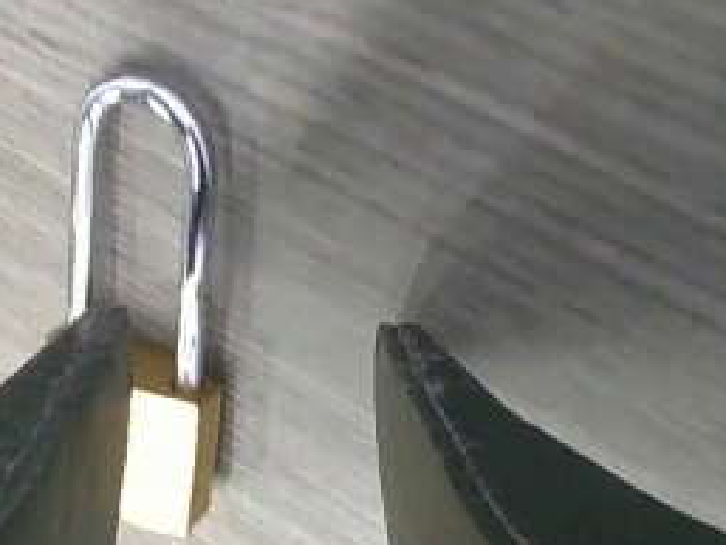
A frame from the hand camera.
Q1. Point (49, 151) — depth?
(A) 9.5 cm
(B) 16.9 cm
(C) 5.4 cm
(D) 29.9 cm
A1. (B) 16.9 cm

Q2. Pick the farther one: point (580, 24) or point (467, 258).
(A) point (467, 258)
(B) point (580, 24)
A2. (A) point (467, 258)

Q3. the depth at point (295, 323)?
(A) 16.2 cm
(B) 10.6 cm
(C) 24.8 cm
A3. (A) 16.2 cm

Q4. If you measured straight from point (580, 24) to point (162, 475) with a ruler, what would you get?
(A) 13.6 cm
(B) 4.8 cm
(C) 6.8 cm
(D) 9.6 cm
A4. (D) 9.6 cm

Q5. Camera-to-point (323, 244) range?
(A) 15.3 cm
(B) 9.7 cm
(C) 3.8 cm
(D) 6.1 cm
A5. (A) 15.3 cm

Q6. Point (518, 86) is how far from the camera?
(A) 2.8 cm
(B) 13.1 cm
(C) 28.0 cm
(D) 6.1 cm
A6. (B) 13.1 cm

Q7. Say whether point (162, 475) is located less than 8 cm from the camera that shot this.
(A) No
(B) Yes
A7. (A) No

